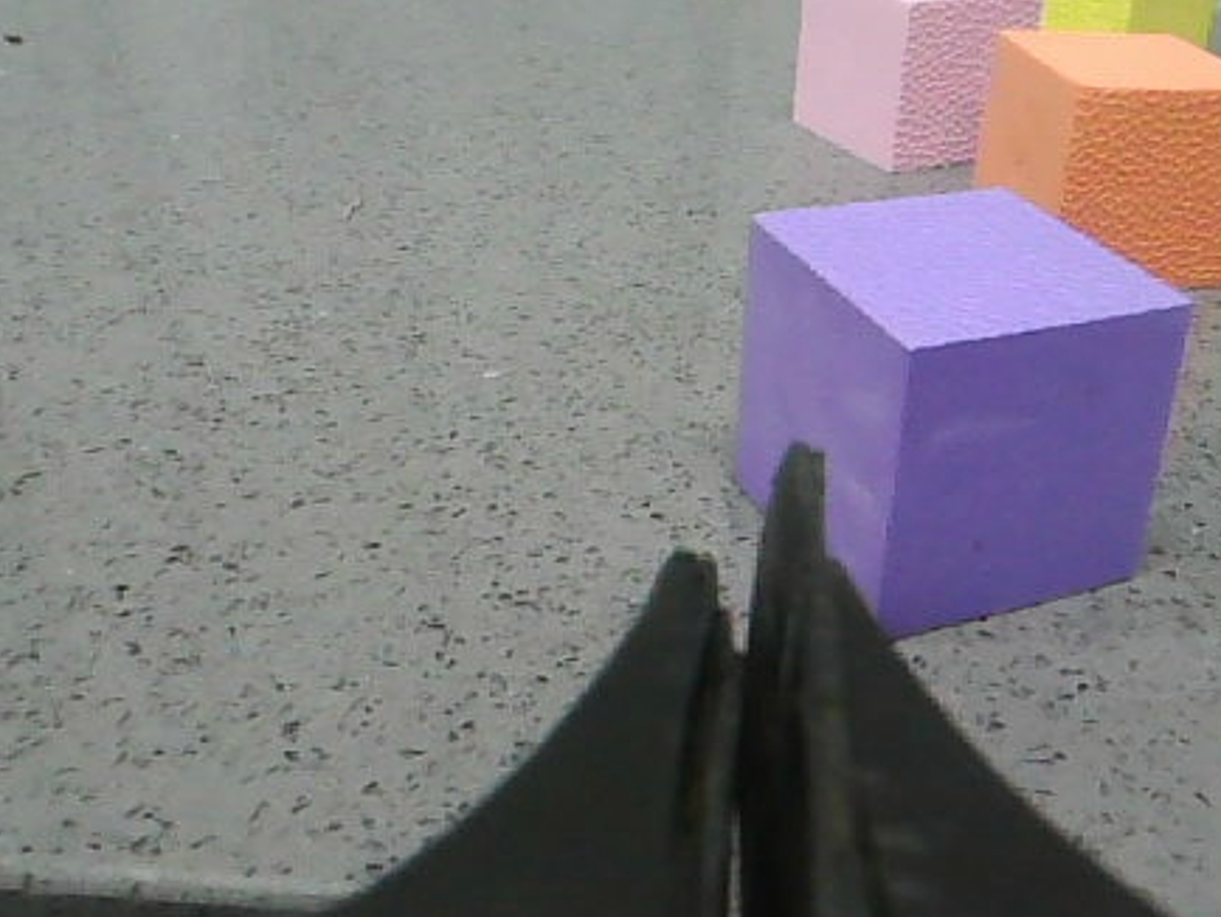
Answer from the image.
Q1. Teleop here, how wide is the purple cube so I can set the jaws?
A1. approx. 8.2 cm

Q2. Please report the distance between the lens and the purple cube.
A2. approx. 22.6 cm

